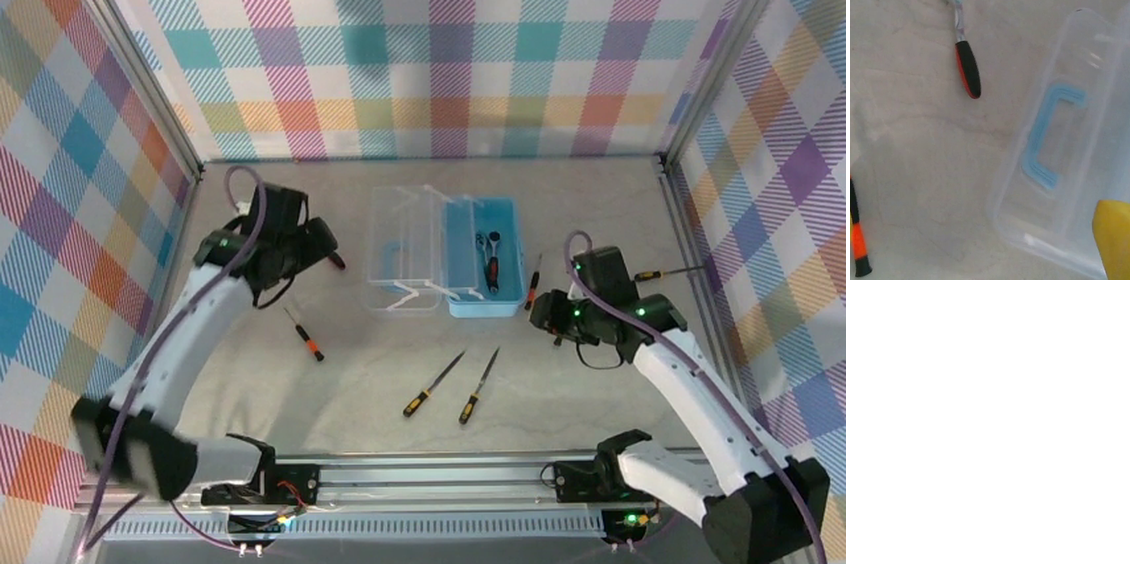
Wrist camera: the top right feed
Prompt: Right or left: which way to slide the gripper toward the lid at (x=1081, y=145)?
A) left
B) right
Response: B

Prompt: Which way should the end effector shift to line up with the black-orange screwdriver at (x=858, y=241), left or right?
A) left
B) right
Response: A

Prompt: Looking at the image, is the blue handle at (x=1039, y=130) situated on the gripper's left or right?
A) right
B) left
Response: A

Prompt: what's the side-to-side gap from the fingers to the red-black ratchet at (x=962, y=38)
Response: Left by 0.9 cm.

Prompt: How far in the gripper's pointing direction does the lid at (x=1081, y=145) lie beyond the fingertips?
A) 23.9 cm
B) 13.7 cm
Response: A

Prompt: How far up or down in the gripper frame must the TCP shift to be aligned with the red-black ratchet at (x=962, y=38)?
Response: Up by 0.4 cm.

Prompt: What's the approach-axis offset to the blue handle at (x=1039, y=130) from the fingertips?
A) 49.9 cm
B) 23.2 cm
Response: B

